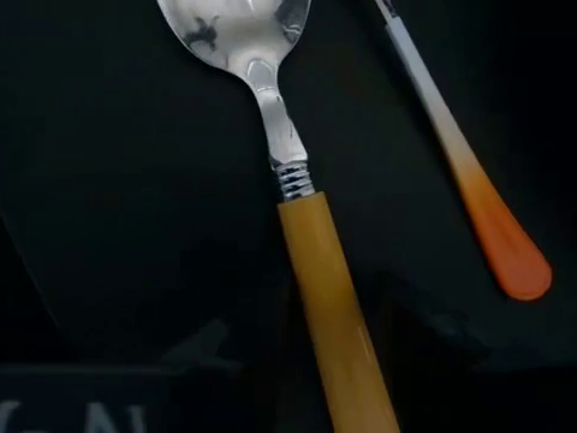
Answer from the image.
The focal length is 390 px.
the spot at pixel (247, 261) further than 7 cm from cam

Yes.

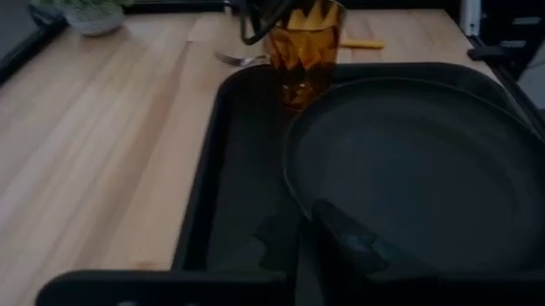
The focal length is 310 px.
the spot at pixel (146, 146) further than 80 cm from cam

No.

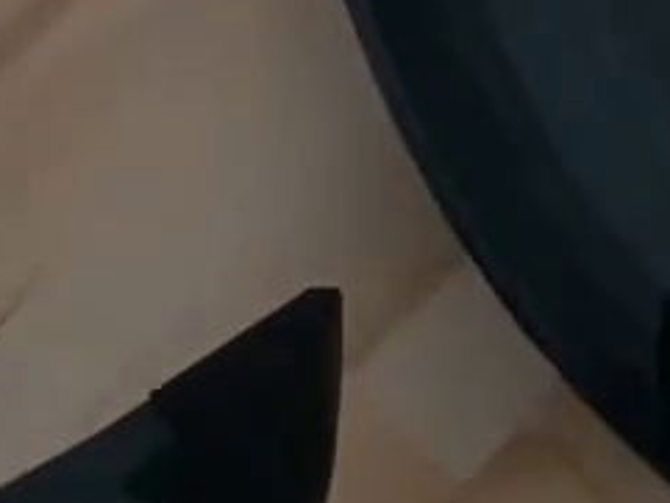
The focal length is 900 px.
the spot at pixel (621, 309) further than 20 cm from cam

No.

